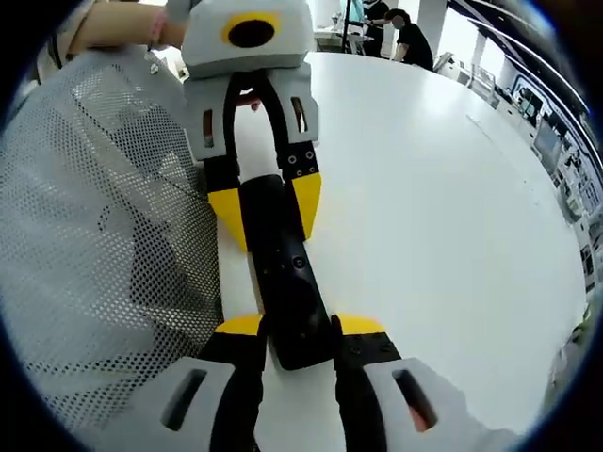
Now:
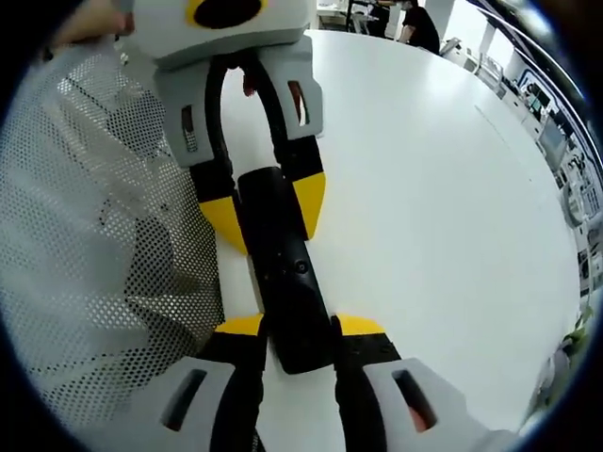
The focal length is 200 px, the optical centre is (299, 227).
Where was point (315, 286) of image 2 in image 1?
[312, 281]
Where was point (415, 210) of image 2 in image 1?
[409, 214]
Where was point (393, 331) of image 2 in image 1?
[393, 330]
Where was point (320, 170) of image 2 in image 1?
[317, 171]
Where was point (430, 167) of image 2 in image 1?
[422, 174]
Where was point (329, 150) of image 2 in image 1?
[326, 161]
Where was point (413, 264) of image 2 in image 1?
[409, 263]
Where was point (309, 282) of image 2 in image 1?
[306, 276]
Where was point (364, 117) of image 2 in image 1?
[358, 131]
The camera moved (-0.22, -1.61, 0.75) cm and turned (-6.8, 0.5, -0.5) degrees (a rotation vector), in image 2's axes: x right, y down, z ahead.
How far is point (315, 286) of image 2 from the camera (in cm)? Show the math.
In image 1: (312, 281)
Lens distortion: small
Corrected for the turn = (312, 281) rotated by (6.8, -0.5, 0.5) degrees = (310, 256)
Parallax in y = 256 - 286 = -30 px
Pixels from centre = 256 - 227 = 29 px
Depth = (focal length * move down - pixels from centre * move ahead) / parallax = (200 * (-1.61) - 29 * 0.75) / (-30) = (-322 - 21.75) / (-30) = -343.75 / (-30) = 11.5 cm
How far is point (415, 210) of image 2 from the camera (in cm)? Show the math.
In image 1: (409, 214)
Lens distortion: too large to triangulate
Depth: about 15.9 cm
